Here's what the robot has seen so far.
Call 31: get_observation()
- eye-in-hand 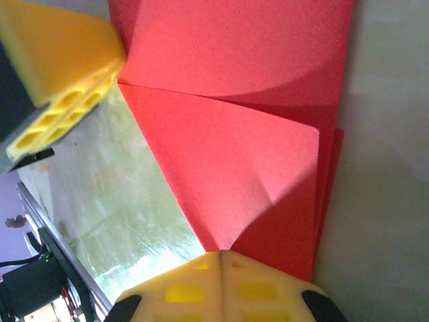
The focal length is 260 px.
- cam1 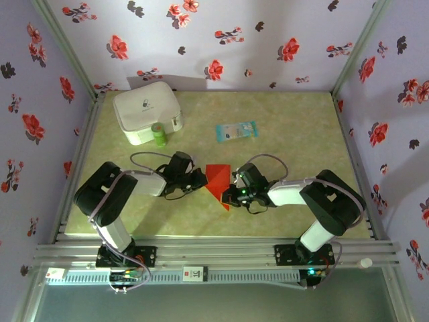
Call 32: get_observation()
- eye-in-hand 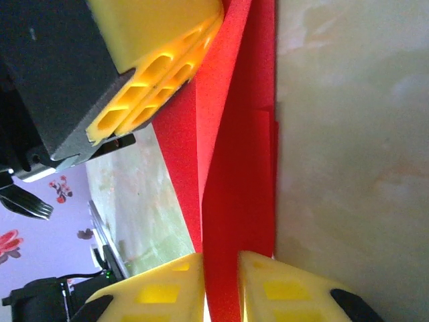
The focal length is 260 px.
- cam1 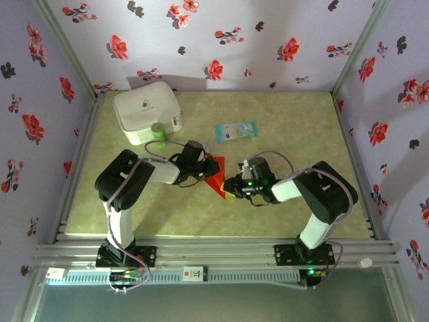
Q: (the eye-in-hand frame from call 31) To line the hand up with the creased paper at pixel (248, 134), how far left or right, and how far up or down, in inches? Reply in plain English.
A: The gripper is lined up with the creased paper at pixel (248, 134) once it moves 0.3 inches to the right and 1.9 inches up.
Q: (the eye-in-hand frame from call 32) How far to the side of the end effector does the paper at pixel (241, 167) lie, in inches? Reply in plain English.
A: The horizontal offset in the image from the tool tip to the paper at pixel (241, 167) is 0.3 inches to the right.
